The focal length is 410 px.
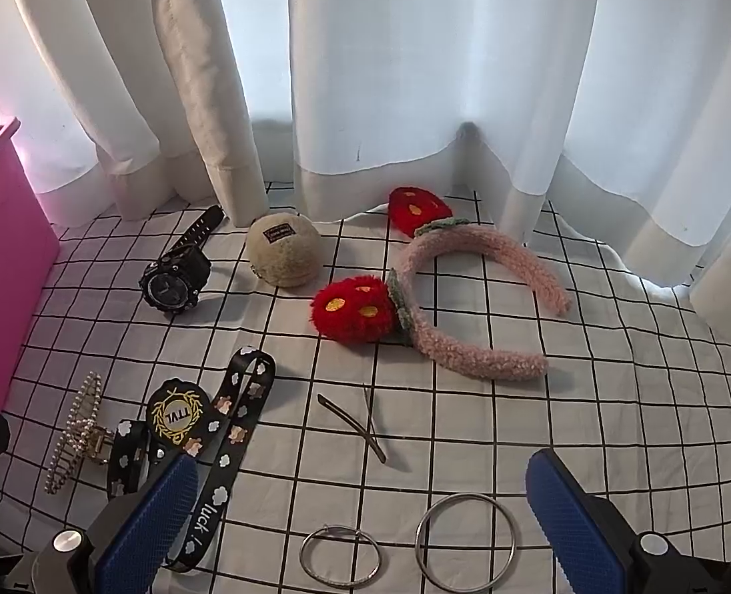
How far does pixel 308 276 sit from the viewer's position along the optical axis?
35.6 centimetres

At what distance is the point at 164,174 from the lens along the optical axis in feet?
1.383

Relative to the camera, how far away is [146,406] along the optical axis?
0.966 ft

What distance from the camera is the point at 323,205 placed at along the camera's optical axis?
393 mm

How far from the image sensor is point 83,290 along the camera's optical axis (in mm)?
373

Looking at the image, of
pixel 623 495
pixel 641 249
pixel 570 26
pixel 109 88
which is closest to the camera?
pixel 570 26

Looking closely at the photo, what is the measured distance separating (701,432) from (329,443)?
33.8 centimetres

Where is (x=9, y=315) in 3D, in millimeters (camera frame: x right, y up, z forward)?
(-368, -3, 307)

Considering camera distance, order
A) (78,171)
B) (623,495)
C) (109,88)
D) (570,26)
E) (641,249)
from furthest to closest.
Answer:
1. (78,171)
2. (641,249)
3. (109,88)
4. (623,495)
5. (570,26)

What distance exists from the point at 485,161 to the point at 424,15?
17.8 centimetres

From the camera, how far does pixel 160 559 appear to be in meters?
0.074

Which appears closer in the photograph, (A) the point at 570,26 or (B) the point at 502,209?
(A) the point at 570,26

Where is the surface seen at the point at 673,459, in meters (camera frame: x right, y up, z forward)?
(0.266, -0.128, 0.257)

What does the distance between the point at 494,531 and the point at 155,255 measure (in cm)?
40.7

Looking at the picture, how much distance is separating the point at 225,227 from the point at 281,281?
11.8 cm

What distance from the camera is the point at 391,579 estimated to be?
22.0 cm

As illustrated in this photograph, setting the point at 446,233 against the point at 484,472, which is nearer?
the point at 484,472

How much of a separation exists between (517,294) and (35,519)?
0.479 metres

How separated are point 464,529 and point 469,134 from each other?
36.5 cm

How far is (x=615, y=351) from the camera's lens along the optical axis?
0.322 metres

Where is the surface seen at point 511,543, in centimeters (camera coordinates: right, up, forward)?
(10.2, -16.5, 23.2)

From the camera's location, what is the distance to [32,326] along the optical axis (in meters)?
0.346
